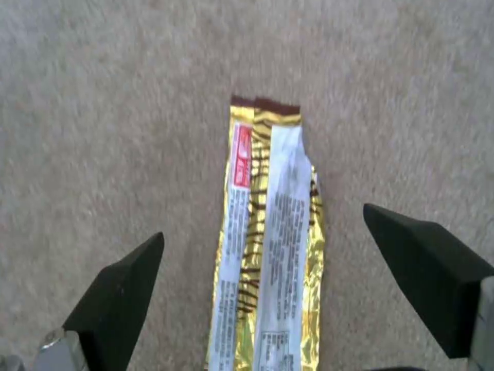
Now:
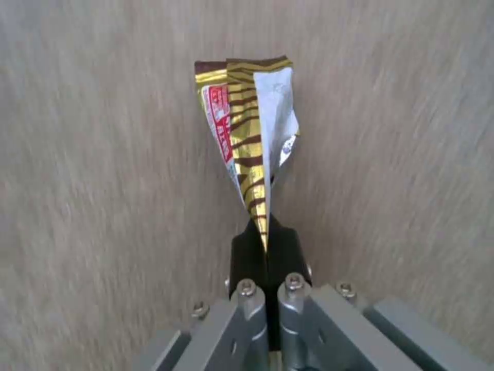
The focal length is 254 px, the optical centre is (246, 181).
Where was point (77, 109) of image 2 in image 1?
[96, 127]
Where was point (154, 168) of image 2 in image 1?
[165, 179]
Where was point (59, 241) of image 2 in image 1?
[83, 242]
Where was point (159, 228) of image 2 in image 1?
[170, 229]
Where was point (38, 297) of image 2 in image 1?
[66, 290]
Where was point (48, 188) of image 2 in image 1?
[71, 196]
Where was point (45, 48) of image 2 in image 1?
[64, 72]
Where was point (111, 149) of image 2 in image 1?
[127, 162]
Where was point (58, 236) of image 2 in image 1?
[82, 238]
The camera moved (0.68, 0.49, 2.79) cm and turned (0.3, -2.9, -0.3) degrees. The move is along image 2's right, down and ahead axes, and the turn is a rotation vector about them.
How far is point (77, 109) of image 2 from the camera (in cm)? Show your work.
In image 1: (96, 127)
Lens distortion: small, but non-square pixels can throw off triangulation
Depth by eye: about 15.2 cm
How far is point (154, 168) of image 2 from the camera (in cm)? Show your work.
In image 1: (165, 179)
Lens distortion: small
With the camera's turn undone = (165, 179) rotated by (-0.3, 2.9, 0.3) degrees = (179, 180)
Disparity in x = 179 - 154 = 25 px
Pixels from centre = 179 - 246 = -67 px
Depth = (focal length * move right - pixels from centre * move ahead) / disparity = (254 * 0.68 - (-67) * 2.79) / 25 = (172.72 - (-186.93)) / 25 = 359.65 / 25 = 14.4 cm
